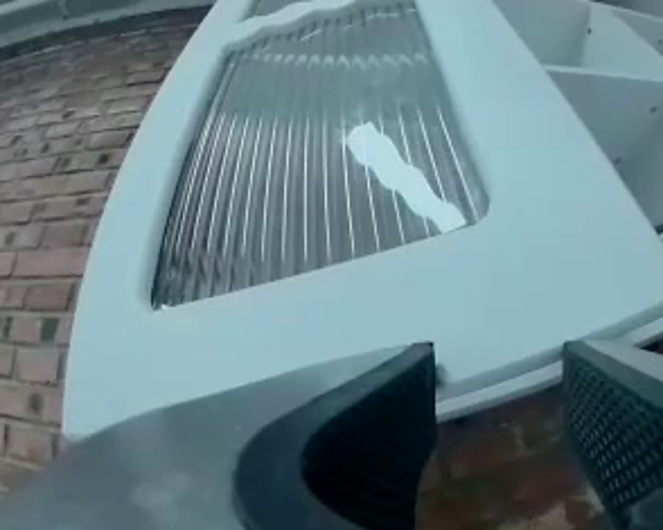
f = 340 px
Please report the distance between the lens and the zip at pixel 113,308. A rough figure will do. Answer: Not in frame.
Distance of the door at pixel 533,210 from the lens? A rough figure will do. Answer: Roughly 11 cm.
